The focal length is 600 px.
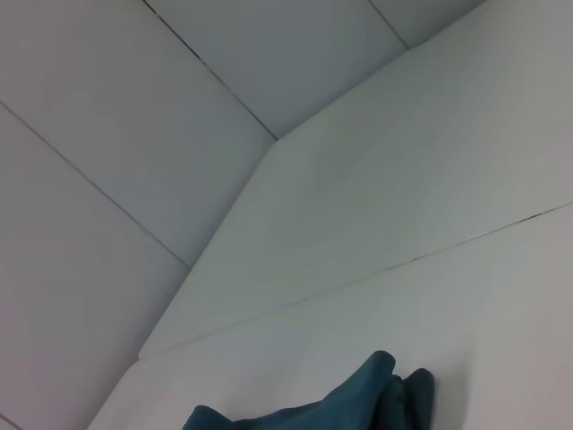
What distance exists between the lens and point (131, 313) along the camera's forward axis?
3.422 ft

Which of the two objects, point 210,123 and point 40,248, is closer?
point 40,248

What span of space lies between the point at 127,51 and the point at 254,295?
2.082 ft

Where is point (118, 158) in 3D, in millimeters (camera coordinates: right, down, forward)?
(-312, -105, 1119)

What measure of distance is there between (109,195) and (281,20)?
0.453 metres

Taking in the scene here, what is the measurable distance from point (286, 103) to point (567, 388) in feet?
3.301

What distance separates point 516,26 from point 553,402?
594 millimetres

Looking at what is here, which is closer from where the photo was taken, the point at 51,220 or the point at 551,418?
the point at 551,418

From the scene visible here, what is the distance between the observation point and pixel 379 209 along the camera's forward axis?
69.7 cm

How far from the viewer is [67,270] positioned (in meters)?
0.996

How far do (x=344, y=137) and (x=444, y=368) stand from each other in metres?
0.631

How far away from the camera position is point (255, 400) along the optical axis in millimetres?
590

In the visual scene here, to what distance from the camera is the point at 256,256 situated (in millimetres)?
902

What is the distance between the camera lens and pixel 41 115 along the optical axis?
1.048 metres

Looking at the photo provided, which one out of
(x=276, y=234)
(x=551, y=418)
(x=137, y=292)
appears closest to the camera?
(x=551, y=418)

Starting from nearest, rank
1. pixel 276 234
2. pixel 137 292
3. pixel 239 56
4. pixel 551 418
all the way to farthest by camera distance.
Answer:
pixel 551 418 < pixel 276 234 < pixel 137 292 < pixel 239 56

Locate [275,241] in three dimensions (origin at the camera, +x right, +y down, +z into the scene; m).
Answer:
(-0.016, 0.040, 0.885)

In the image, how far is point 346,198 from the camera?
2.631 ft

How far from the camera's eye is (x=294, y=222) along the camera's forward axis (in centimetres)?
88.3

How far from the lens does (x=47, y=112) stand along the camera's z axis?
1.056m

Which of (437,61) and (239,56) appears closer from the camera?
(437,61)

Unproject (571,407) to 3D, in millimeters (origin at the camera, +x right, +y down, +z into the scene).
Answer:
(153, 103, 328)

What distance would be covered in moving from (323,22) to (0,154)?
60.1 cm
